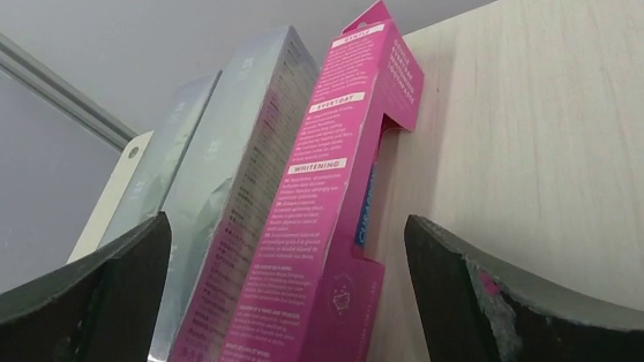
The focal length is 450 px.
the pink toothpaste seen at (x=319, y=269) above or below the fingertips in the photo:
Below.
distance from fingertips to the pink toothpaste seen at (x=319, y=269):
0.7 inches.
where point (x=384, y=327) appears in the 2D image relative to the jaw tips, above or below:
Below.
